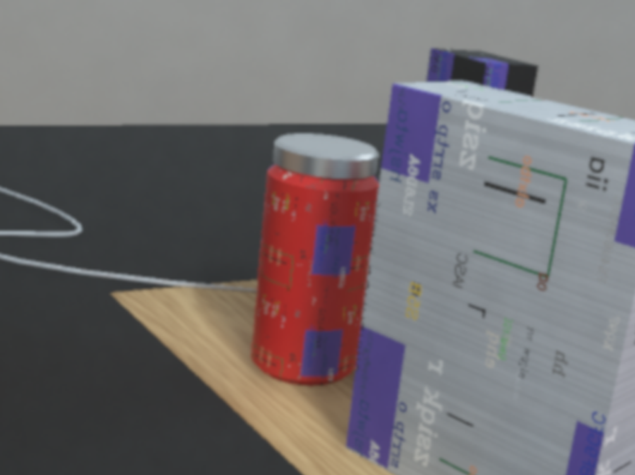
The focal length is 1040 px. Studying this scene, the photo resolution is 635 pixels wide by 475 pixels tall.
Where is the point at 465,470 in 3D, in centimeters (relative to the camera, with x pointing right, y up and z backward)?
(7.4, -11.6, -50.9)

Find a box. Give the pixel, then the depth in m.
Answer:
[527, 307], 0.471 m

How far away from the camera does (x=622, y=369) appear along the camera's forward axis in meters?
0.444

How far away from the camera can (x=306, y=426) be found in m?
0.590

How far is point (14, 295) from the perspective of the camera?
74.1 centimetres

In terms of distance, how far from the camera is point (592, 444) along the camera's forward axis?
0.455 m

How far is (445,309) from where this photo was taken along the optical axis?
50.5 cm

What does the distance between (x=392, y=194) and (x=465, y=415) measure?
0.116m

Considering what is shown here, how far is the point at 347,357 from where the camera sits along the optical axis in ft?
2.113

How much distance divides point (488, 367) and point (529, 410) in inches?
1.14

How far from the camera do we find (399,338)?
1.736ft

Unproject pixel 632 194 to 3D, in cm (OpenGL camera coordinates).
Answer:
(13.1, 1.8, -42.7)

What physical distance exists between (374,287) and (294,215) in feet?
0.305

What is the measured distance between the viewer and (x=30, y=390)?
601 mm

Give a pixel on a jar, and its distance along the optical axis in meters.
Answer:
(314, 258), 0.613 meters
